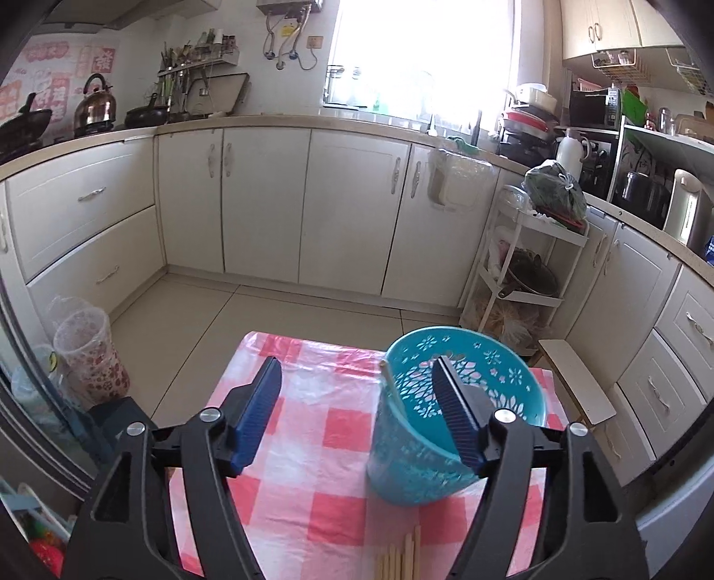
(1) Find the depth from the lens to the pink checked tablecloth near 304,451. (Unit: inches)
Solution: 10.1
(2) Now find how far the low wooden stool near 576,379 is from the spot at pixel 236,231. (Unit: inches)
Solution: 54.9
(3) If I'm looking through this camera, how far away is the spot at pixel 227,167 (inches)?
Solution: 37.3
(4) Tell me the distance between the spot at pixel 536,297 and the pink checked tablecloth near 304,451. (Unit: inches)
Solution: 38.9
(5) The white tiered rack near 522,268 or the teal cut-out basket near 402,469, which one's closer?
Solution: teal cut-out basket
